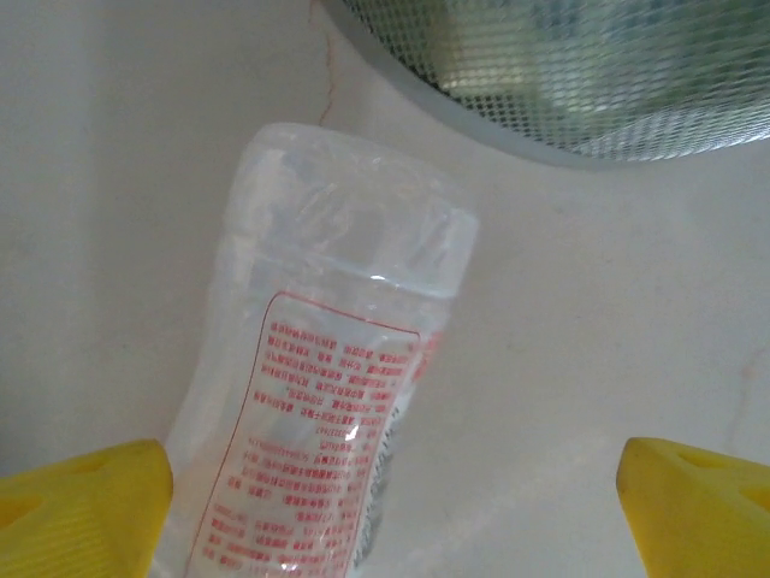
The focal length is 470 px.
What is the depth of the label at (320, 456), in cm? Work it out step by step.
True size: about 2.9 cm
Edge pixels: (234, 429), (372, 472)
Apparent size = sqrt((372 - 234)^2 + (472 - 429)^2) = 145 px
Distance from the camera = focal length * true size / apparent size = 470 * 2.9 / 145 = 9.4 cm
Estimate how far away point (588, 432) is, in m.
0.16
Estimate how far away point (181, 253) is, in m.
0.14
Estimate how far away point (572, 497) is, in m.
0.16
